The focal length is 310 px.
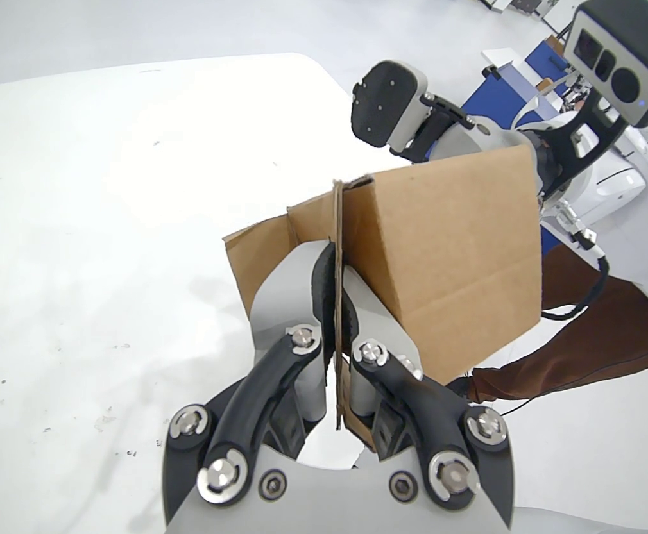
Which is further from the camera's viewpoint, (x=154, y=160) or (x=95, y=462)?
(x=154, y=160)

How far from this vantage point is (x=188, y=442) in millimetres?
69

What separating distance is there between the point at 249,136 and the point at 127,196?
0.677ft

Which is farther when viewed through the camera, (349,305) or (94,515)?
(94,515)

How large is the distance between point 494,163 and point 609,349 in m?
0.923

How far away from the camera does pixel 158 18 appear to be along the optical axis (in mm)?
1533

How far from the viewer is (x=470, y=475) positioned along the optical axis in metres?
0.058

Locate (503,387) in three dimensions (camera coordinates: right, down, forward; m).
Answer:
(0.626, 0.421, 1.027)

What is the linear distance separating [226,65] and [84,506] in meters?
0.617

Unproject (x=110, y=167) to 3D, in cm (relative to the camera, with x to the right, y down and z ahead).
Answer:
(-24.8, -11.5, 35.6)

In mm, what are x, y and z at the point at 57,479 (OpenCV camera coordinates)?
(-204, 162, 221)

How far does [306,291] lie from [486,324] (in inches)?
2.90

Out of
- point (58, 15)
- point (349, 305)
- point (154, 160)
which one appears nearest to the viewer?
point (349, 305)

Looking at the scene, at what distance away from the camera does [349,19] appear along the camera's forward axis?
260.2 cm

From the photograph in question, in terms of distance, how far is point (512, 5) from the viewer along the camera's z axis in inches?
214.68

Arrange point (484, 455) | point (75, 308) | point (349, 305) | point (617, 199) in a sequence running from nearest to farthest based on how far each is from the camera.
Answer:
point (484, 455), point (349, 305), point (617, 199), point (75, 308)

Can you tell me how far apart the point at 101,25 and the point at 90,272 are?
1708mm

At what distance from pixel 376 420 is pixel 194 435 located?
49 millimetres

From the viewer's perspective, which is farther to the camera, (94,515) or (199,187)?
(199,187)

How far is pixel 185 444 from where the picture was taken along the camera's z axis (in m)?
0.069

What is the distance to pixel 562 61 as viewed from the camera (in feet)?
6.545

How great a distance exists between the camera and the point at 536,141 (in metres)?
0.223

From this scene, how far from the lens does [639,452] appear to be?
169.9 centimetres
